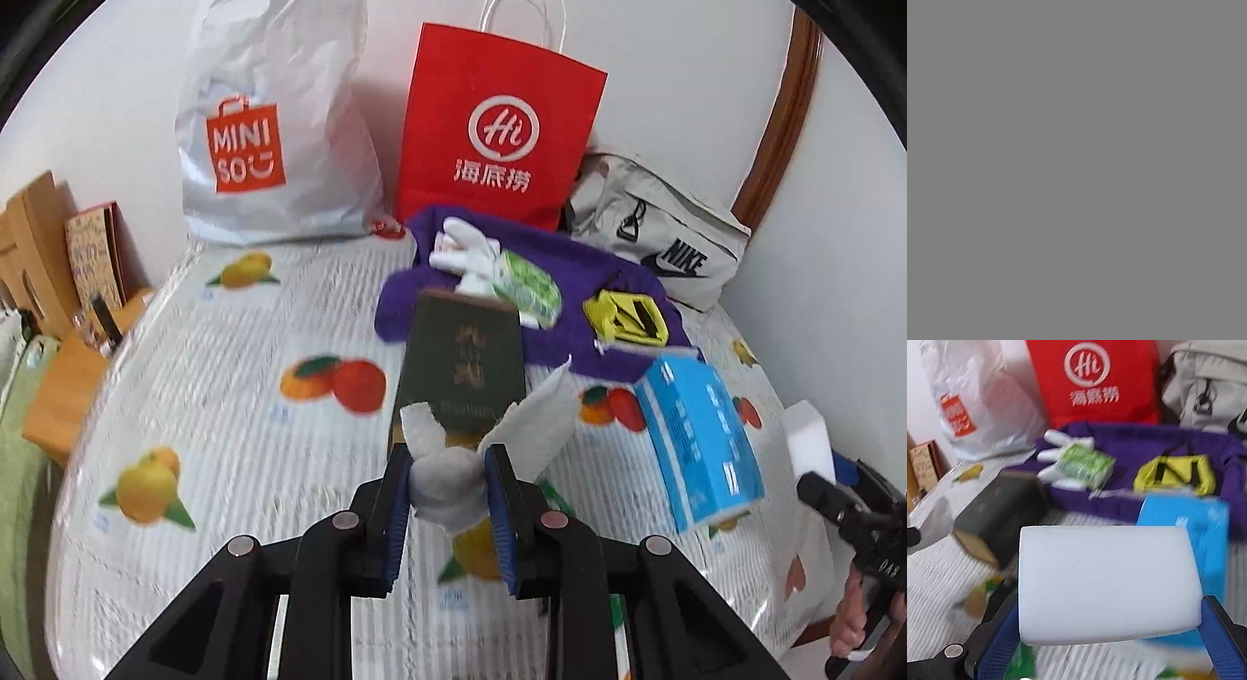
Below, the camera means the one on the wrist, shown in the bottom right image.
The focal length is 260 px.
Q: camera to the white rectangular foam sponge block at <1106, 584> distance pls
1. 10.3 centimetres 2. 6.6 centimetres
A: 1.
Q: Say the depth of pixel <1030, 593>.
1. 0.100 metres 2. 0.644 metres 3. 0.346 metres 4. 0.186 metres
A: 1.
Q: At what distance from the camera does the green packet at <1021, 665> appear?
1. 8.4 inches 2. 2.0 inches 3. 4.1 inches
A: 1.
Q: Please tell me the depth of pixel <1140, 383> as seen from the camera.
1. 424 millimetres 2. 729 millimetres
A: 1.
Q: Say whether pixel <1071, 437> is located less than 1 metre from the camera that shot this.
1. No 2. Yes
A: 2.
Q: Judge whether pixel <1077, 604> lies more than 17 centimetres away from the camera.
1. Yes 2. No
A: 2.
